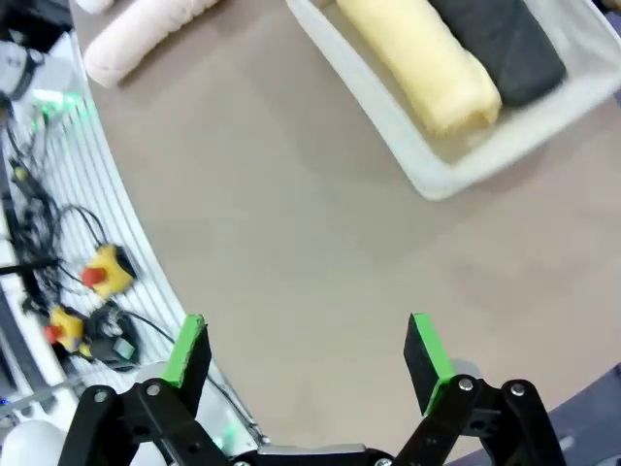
1. Which object has the greater depth, pixel (540, 191) or pixel (260, 388)?
pixel (260, 388)
2. In terms of depth, which comes first from the camera: pixel (487, 237) or pixel (386, 27)?
pixel (386, 27)
3. how far away is pixel (260, 388) from pixel (18, 284)
Give it in meters.
0.764 m
4. What distance separates pixel (375, 278) from the camera? Give it in meters.
0.364 m
5. please estimate depth for pixel (18, 284)
Give it in meters.
0.688 m
6. Find the depth of pixel (217, 281). Give it in meters.
0.412 m
7. Using depth, how far is pixel (375, 278) from pixel (487, 237)? Give it in meters.
0.126 m
